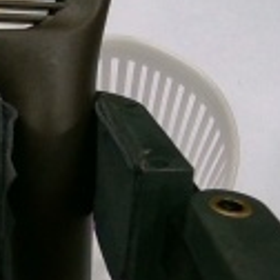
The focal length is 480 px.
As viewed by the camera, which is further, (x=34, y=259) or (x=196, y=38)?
(x=196, y=38)

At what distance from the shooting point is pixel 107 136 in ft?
0.311

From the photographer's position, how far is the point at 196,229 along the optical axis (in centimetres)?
7.7

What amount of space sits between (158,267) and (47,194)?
27 mm

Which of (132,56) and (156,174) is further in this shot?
(132,56)

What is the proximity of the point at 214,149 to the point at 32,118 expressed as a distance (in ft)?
0.467

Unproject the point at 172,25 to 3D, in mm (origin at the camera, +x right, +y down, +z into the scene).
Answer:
(22, -86, 379)

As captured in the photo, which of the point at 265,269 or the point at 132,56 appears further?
the point at 132,56

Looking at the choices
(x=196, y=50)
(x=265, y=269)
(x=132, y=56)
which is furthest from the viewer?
(x=196, y=50)

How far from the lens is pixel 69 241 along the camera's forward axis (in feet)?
0.331

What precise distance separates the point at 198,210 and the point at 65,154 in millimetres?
33

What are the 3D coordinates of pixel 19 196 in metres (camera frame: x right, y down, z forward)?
(-0.025, 0.012, 0.098)

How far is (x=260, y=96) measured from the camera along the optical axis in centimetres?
34.4

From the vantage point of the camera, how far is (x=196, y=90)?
0.231 meters

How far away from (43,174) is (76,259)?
0.019 metres

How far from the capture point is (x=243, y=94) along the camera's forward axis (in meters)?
0.344

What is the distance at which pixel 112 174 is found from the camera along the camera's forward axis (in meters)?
0.093

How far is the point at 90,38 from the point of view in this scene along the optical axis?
0.100m

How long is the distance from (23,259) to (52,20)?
0.050 m

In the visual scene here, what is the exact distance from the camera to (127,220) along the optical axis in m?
0.084

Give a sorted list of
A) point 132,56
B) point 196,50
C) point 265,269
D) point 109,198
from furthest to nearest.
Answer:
1. point 196,50
2. point 132,56
3. point 109,198
4. point 265,269

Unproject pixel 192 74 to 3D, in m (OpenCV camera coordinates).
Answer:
(0.022, -0.030, 0.229)

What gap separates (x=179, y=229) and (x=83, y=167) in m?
0.027
